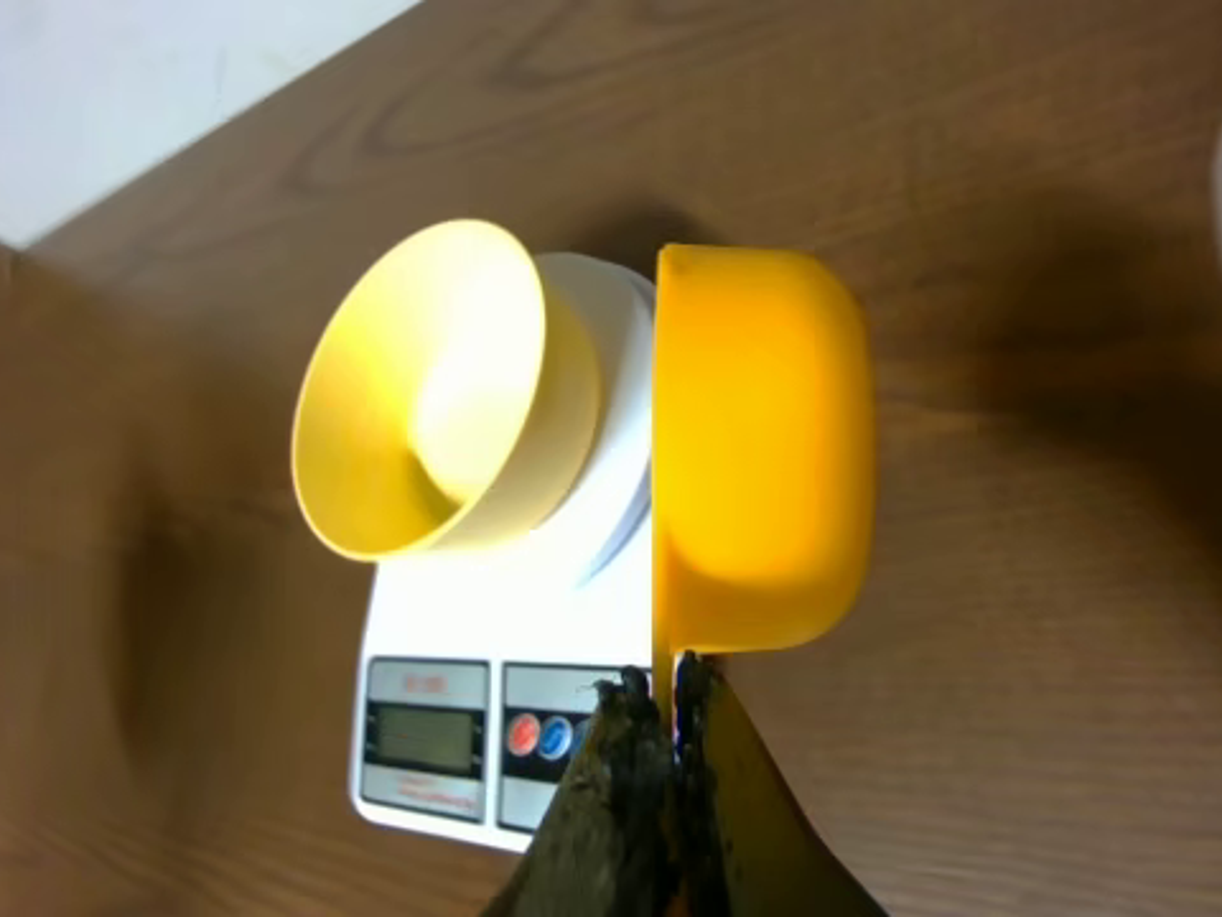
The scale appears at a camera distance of 11.7 inches.
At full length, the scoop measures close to 2.0 inches.
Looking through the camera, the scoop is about 3.9 inches away.
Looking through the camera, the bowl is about 12.7 inches away.
